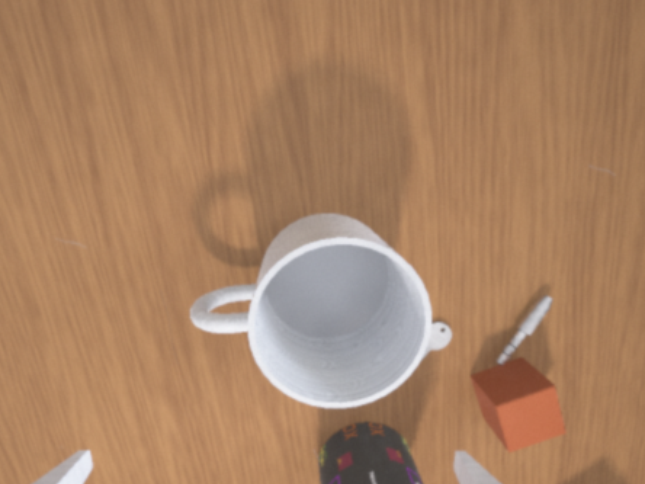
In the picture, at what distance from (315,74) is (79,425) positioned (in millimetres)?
303

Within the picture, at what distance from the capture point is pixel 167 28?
24.0 centimetres

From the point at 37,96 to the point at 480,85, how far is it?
269 mm

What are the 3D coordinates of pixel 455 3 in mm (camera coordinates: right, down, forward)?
(77, -138, 250)

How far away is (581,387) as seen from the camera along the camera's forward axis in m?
0.311

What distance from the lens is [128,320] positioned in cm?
27.2

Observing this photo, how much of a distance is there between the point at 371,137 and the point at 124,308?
20.4 centimetres

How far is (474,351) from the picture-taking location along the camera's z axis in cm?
29.7

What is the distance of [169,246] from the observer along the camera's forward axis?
0.866 feet

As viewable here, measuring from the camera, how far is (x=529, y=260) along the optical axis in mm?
286

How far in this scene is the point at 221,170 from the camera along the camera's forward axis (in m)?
0.257

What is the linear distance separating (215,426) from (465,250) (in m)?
0.228

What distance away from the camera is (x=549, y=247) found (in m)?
0.285

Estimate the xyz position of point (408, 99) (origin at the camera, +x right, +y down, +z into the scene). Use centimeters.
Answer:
(5.3, -8.7, 25.8)
